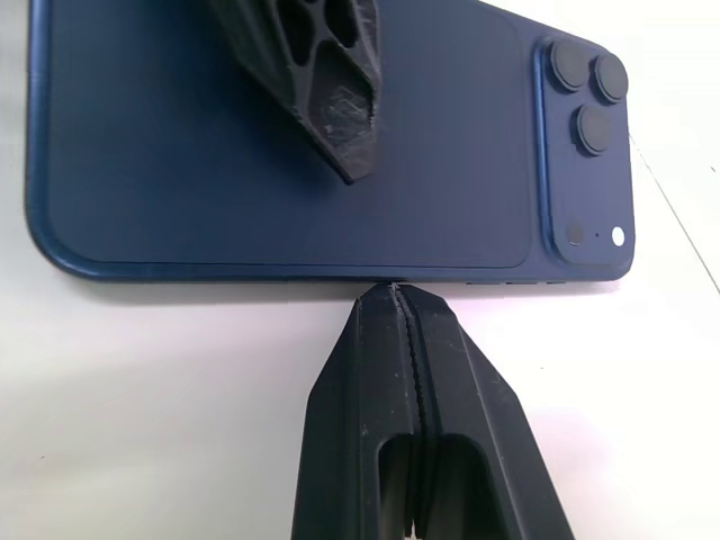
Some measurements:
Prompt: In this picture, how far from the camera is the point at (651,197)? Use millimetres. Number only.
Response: 185

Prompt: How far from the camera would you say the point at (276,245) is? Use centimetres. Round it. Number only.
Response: 9

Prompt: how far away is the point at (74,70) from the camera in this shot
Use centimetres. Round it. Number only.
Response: 8

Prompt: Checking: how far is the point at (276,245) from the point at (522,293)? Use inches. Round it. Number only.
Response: 3

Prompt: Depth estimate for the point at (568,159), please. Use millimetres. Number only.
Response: 133

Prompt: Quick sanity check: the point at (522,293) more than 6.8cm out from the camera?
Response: Yep.

